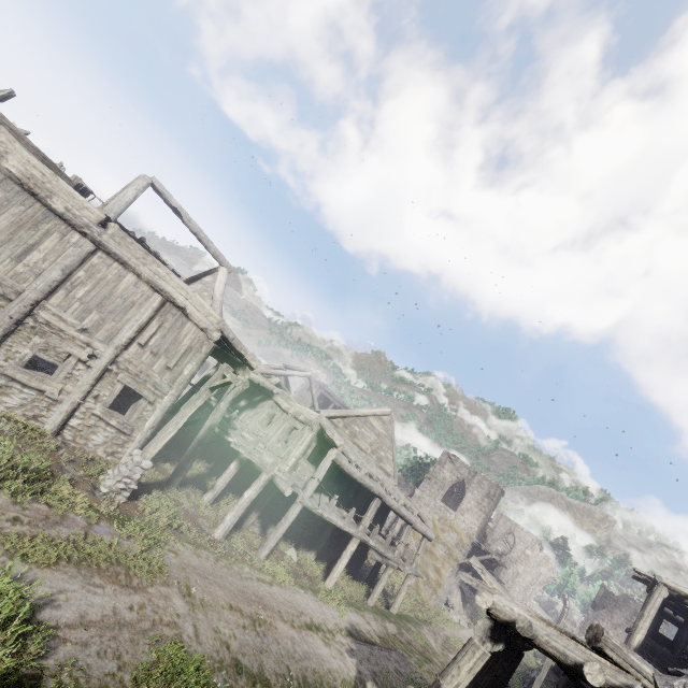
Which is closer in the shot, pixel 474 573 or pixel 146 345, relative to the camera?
pixel 146 345

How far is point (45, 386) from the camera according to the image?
32.2 feet

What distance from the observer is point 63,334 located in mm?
9992

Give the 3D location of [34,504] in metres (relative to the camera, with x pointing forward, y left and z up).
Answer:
(7.16, 6.43, -3.35)

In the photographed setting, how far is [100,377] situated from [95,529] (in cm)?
472

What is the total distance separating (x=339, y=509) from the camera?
18.4m

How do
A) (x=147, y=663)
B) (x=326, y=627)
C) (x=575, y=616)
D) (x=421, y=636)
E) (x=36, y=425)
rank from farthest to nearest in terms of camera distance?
(x=575, y=616), (x=421, y=636), (x=326, y=627), (x=36, y=425), (x=147, y=663)

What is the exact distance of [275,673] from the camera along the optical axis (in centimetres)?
824

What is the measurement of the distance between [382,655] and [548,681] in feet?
100

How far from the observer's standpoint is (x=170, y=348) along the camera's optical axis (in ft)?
39.3

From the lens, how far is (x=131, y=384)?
37.1ft

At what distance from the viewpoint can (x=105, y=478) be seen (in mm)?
9891

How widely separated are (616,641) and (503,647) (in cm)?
201

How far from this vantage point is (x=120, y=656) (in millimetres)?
5758

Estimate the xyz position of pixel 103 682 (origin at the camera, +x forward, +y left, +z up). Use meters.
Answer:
(5.26, 3.67, -5.17)

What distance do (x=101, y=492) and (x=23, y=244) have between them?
697 cm

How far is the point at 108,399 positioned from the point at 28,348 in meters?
2.52

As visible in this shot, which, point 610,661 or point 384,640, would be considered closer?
point 610,661

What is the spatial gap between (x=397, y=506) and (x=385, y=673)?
7237 mm

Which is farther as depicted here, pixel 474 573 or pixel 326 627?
pixel 474 573

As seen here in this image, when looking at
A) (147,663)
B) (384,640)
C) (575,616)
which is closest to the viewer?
(147,663)

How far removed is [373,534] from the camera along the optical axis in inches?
708

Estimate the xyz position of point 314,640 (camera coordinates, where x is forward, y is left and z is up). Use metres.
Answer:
(10.79, 0.93, -9.29)
